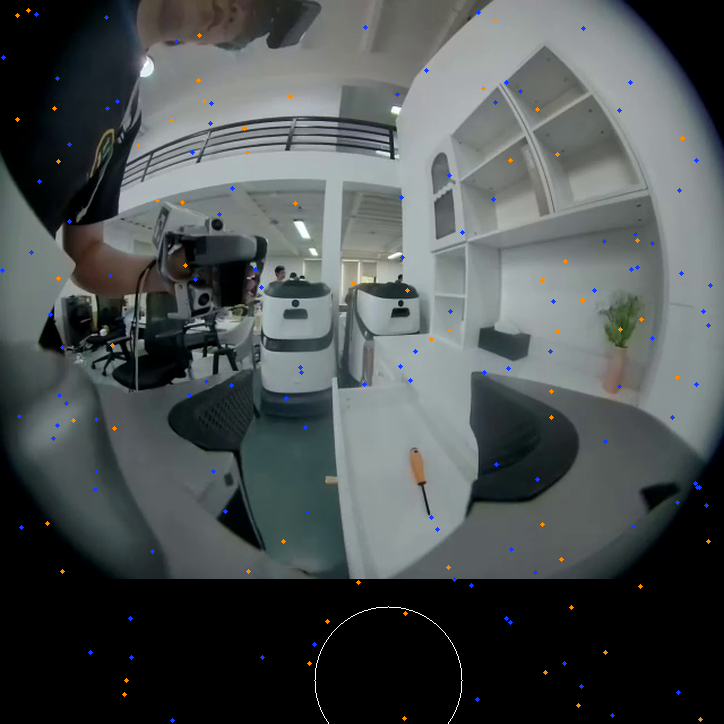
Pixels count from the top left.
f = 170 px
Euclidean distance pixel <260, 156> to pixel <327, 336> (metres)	2.31
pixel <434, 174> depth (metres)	0.89
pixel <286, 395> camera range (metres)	1.08
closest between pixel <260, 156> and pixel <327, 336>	pixel <327, 336>
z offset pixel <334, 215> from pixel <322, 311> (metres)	0.69
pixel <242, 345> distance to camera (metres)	1.02
